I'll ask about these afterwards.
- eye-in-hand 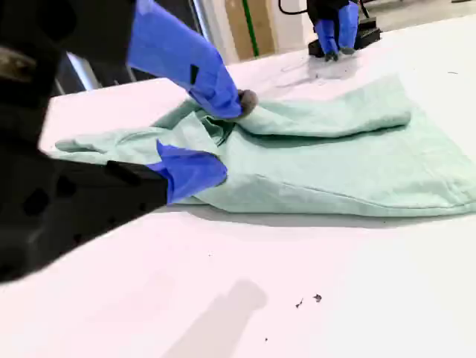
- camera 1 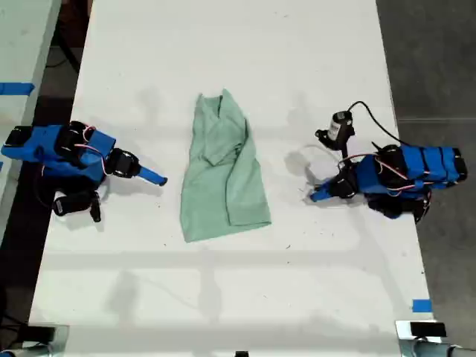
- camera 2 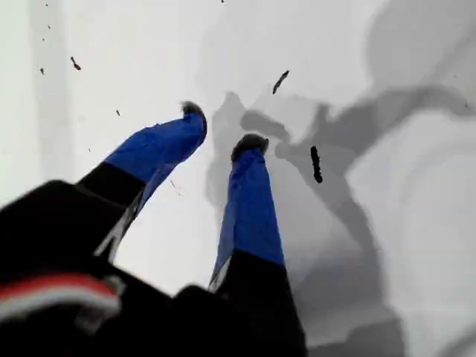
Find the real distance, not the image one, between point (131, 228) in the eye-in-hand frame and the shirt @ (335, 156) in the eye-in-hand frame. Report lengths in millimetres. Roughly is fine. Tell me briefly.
approx 128 mm

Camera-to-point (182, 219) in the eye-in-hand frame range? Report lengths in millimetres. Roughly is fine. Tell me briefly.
It's roughly 183 mm from the lens.

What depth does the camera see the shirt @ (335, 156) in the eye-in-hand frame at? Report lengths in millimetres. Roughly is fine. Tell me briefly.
Estimated at 189 mm.

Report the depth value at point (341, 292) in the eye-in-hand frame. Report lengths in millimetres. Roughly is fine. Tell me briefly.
The camera is 114 mm from point (341, 292) in the eye-in-hand frame.

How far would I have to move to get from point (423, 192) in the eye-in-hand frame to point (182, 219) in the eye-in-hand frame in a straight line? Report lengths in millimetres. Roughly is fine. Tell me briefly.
124 mm

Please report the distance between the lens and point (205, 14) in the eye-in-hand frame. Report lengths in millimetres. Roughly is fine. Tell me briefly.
Its depth is about 1897 mm.

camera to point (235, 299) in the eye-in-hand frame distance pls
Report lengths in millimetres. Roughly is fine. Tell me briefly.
About 123 mm.

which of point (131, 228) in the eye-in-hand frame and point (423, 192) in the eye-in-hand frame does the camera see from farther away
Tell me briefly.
The more distant is point (131, 228) in the eye-in-hand frame.

